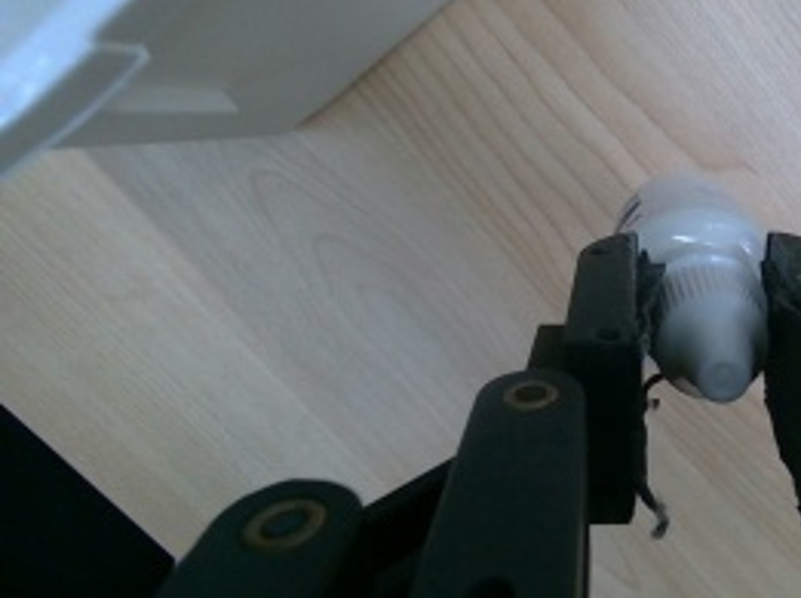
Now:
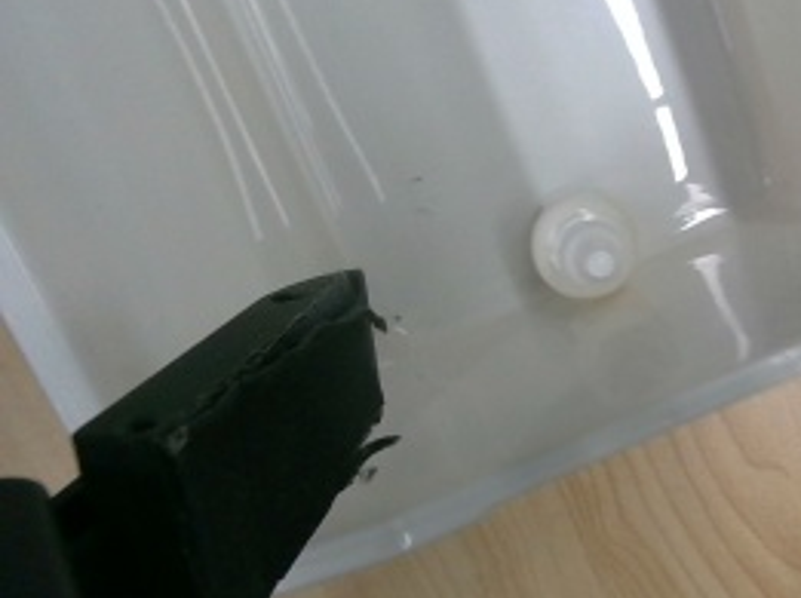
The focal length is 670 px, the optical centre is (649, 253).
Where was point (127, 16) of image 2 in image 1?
out of view
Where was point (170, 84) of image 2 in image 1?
out of view
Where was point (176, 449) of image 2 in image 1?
on the gripper
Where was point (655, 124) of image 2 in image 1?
out of view
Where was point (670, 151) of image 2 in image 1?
out of view
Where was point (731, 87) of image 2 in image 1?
out of view
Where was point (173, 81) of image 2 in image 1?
out of view
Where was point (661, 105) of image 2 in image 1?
out of view
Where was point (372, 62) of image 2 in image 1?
out of view
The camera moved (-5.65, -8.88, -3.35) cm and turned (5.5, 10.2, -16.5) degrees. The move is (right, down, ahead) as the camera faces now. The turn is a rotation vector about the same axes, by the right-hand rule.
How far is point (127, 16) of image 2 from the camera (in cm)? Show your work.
In image 1: out of view, so can't triangulate
Depth by eye ≈ 20.3 cm
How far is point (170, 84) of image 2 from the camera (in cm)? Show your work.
In image 1: out of view, so can't triangulate
Depth by eye ≈ 20.6 cm
